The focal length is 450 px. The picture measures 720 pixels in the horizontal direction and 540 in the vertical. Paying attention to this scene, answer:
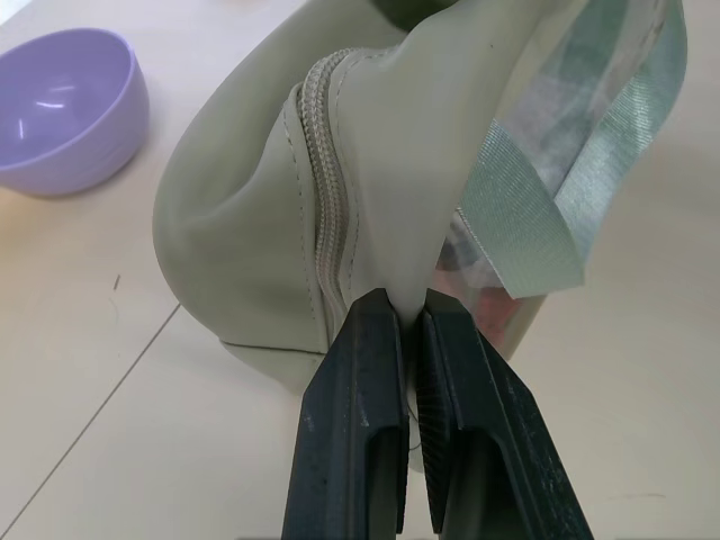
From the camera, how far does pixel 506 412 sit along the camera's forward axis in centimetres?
6.3

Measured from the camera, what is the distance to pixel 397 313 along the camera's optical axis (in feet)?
0.28

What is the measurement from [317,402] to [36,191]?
0.34m

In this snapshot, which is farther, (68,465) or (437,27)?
(68,465)

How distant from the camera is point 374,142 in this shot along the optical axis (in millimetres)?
87

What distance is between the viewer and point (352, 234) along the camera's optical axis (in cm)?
9.9

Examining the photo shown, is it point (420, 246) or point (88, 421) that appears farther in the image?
point (88, 421)

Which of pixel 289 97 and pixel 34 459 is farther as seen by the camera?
pixel 34 459

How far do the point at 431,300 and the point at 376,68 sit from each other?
0.05 metres

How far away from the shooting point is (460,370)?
6.7cm

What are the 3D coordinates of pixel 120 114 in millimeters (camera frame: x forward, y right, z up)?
(288, -157, 103)

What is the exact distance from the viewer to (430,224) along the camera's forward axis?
0.08 m

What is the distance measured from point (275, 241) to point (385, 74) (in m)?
0.05

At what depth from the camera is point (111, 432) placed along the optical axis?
0.24m

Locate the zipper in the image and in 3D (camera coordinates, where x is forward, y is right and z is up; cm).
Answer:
(326, 237), at (10.3, -0.8, 0.8)

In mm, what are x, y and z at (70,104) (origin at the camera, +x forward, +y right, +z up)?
(350, -232, 134)

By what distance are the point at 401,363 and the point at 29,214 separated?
36.3cm

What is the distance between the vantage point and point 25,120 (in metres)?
0.34
